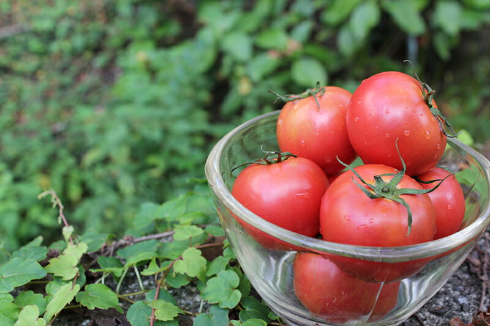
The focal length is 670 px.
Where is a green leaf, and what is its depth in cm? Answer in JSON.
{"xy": [98, 297], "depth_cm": 51.2}
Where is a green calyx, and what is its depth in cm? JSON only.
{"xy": [391, 187], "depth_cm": 43.2}
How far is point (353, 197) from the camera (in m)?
0.434
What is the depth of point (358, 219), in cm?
42.8
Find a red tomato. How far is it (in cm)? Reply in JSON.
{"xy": [375, 222], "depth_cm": 42.4}
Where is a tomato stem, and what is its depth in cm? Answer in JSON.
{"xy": [301, 95], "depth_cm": 53.4}
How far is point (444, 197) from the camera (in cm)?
47.6
